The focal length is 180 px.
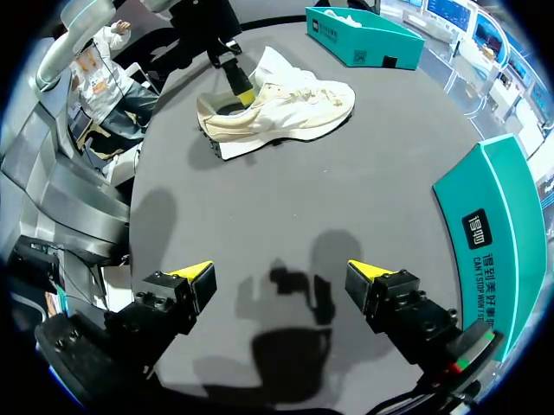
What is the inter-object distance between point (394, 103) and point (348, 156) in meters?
0.227

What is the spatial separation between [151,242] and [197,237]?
0.114 meters

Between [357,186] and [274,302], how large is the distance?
214 mm

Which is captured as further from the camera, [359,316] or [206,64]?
[206,64]

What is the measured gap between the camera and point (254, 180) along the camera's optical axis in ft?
0.985

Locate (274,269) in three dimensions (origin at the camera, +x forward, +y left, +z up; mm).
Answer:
(244, 8, -99)

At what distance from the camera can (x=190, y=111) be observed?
0.403 meters

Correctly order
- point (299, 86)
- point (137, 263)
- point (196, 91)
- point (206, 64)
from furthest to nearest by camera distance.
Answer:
point (206, 64), point (196, 91), point (137, 263), point (299, 86)

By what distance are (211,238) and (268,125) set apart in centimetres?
19.9

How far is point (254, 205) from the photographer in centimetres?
28.3

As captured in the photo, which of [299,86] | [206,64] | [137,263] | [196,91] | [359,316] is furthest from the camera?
[206,64]

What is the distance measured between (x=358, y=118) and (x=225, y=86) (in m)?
0.357

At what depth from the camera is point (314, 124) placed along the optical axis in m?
0.291

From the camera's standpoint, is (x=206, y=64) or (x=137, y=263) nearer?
(x=137, y=263)

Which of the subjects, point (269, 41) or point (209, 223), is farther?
point (269, 41)

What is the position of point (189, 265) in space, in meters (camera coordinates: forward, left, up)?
(0.258, 0.148, -0.109)

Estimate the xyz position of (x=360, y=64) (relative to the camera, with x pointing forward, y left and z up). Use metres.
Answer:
(0.393, -0.234, 0.394)

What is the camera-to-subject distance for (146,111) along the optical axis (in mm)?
883

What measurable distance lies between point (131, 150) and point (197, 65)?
566mm

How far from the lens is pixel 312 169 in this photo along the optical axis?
294mm

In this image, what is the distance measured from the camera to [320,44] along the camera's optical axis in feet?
1.594

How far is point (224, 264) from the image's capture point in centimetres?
25.4

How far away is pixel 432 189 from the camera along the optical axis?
0.251 m
